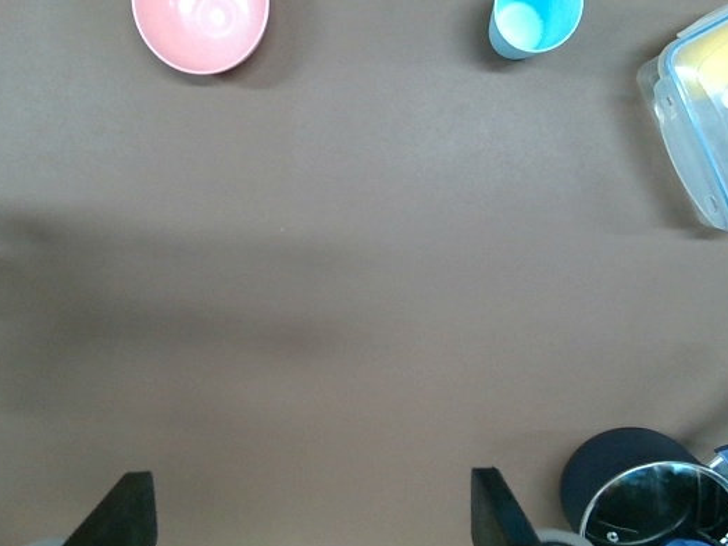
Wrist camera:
<question>The surface at (x=606, y=186) is how far from the camera (centimetres)?</question>
<answer>58 cm</answer>
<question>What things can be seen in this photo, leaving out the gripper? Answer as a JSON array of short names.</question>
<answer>["pink bowl", "blue cup", "clear plastic container", "dark pot with glass lid", "grey-brown tabletop"]</answer>
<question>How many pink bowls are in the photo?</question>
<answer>There is one pink bowl.</answer>
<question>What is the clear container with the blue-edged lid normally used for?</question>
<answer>It is normally used for storing food.</answer>
